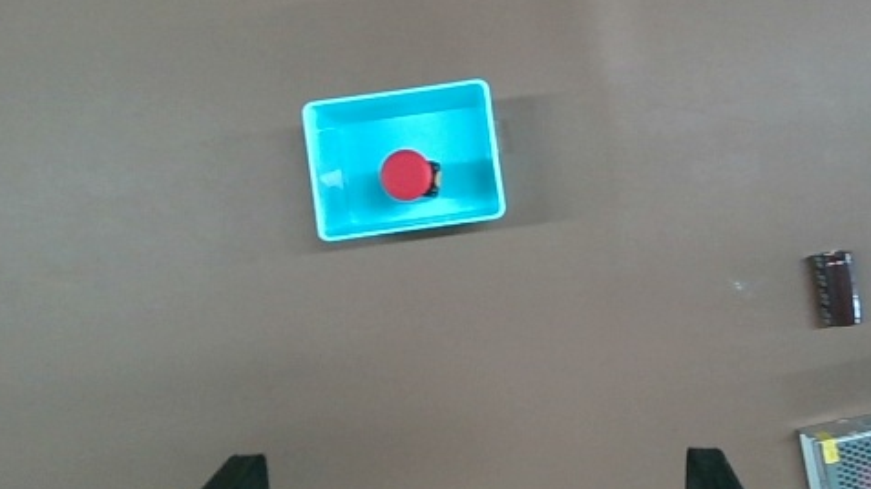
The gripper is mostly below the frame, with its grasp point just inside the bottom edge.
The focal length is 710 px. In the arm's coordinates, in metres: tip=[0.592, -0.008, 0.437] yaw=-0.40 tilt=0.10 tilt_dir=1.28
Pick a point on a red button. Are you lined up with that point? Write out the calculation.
Red button: at (408, 174)
Going straight down, the gripper lands at: (521, 280)
Gap right in the image: about -0.082 m
Gap up in the image: about 0.089 m
Image right, in the arm's axes = (cos(yaw), sin(yaw)) = (cos(-0.40), sin(-0.40)) = (0.921, -0.389)
Image up, in the arm's axes = (-sin(yaw), cos(yaw)) = (0.389, 0.921)
Move = gap right * image right + gap up * image up = -0.082 * (0.921, -0.389) + 0.089 * (0.389, 0.921) = (-0.041, 0.114) m
Goal = tip + move = (0.592, -0.008) + (-0.041, 0.114) = (0.551, 0.106) m
Length of the move = sqrt((-0.041)^2 + 0.114^2) = 0.121 m
Lined up (within 0.02 m)? 0.121 >= 0.02, so no
